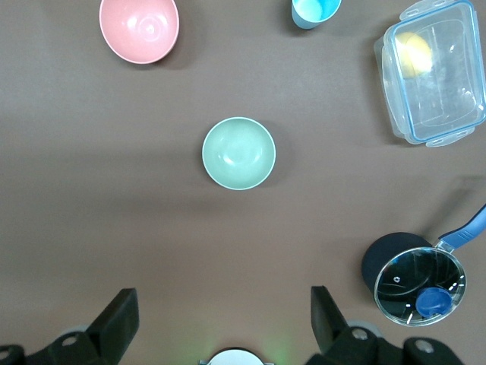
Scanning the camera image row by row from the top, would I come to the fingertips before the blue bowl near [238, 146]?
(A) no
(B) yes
(A)
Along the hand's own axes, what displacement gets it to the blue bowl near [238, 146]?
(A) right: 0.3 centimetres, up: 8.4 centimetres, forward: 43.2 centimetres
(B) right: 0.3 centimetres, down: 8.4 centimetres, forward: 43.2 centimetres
(A)
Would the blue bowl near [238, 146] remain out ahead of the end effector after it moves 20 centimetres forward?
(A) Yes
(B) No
(A)
